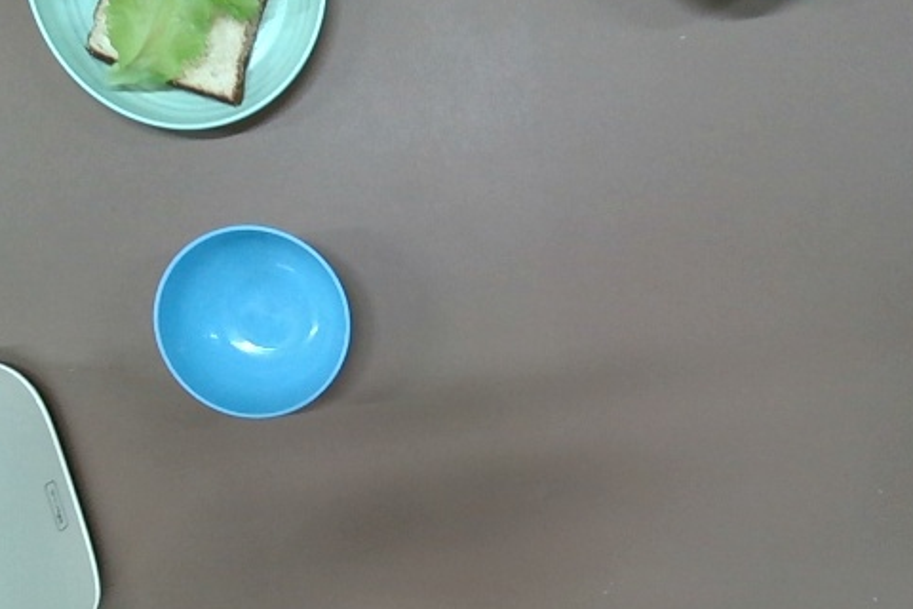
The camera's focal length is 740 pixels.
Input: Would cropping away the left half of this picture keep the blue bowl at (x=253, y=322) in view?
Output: no
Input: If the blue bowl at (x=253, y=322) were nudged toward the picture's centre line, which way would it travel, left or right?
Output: right
